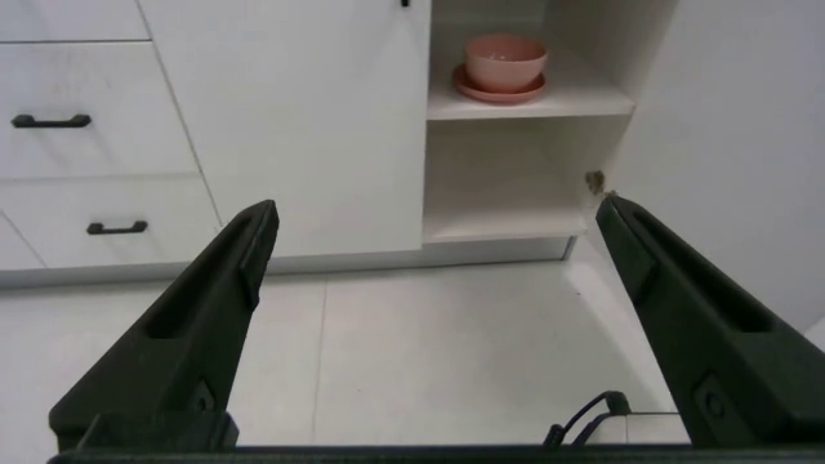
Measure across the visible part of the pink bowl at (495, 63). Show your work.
Actual span ≈ 13.0 cm
Opposite edges: (465, 63), (544, 63)
Span in pixels = 544 - 465 = 79 px
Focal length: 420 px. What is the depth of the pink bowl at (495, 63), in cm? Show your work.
Depth = focal length · actual span / span in pixels = 420 · 13.0 / 79 = 69.1 cm
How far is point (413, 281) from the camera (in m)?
0.941
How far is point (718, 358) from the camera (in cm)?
8.1
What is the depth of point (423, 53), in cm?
63.0
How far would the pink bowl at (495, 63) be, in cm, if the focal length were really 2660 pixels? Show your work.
Depth = focal length · actual span / span in pixels = 2660 · 13.0 / 79 = 437.7 cm
